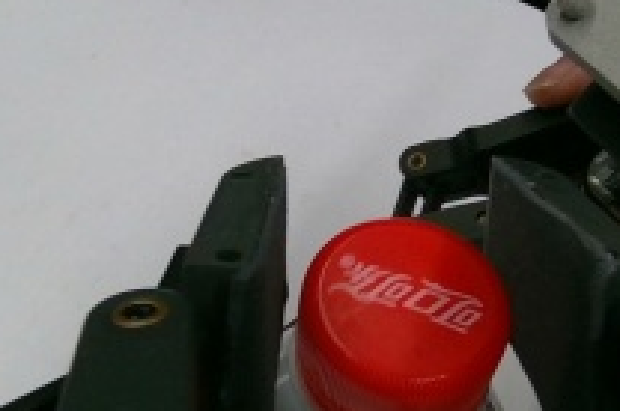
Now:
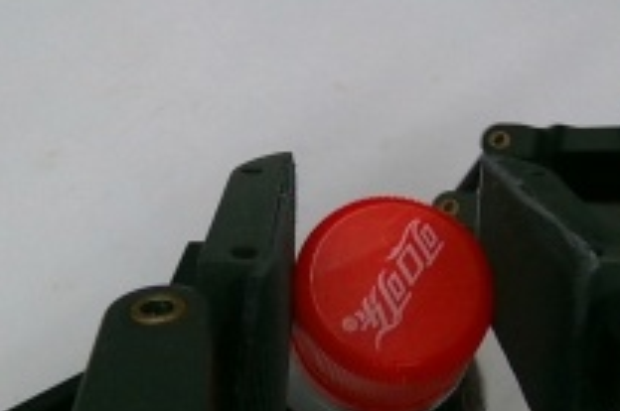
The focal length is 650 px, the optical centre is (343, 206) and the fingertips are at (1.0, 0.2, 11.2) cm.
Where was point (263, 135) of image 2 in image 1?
[183, 216]
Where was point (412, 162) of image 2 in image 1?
[335, 207]
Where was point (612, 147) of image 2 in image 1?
[523, 132]
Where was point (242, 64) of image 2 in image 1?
[145, 153]
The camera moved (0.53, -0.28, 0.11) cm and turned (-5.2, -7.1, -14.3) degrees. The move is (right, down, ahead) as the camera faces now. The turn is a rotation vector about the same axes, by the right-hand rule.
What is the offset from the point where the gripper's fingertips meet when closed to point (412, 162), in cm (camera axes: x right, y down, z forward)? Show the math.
Match in image 1: (335, 207)
Lens distortion: small, but the shift is too small to rely on once the turn is undone
Estimated depth ≈ 34.3 cm
Right of the camera = (x − centre x) × depth ÷ focal length = (412 − 343) × 34.3 ÷ 650 = 3.6 cm
Down from the camera = (y − centre y) × depth ÷ focal length = (162 − 206) × 34.3 ÷ 650 = -2.3 cm
Offset = (right, down, depth) − fingertips = (3.6, -2.3, 34.3) − (1.0, 0.2, 11.2) = (2.6, -2.5, 23.1) cm
Would closing now pinch that exact spot? no
